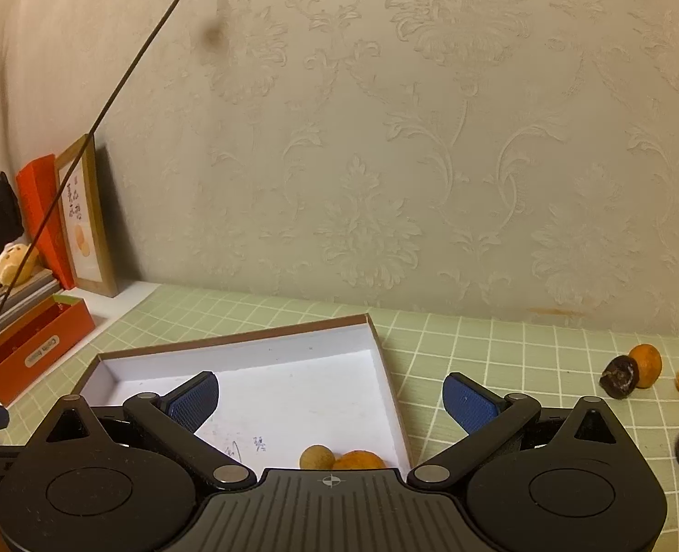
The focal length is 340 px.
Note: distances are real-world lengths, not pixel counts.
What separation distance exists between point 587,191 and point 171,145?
582 mm

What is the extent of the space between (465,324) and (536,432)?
30.8 centimetres

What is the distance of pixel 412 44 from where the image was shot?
29.5 cm

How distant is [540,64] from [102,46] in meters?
0.741

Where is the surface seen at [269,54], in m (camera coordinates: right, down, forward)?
(-0.085, -0.277, 0.358)

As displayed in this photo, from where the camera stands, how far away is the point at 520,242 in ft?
1.126

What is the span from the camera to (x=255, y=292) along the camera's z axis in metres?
0.546

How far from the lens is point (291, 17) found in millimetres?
324

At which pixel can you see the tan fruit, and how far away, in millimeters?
(317, 457), 216 millimeters

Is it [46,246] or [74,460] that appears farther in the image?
[46,246]

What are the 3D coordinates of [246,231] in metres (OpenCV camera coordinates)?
(-0.137, -0.067, 0.497)

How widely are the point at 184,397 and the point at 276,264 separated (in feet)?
1.355

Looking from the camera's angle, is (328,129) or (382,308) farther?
(382,308)

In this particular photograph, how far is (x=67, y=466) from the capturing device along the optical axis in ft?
0.143

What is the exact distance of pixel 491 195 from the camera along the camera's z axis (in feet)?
1.103

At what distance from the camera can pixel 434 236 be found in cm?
38.5

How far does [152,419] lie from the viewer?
0.237ft

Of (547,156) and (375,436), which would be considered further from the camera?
(547,156)
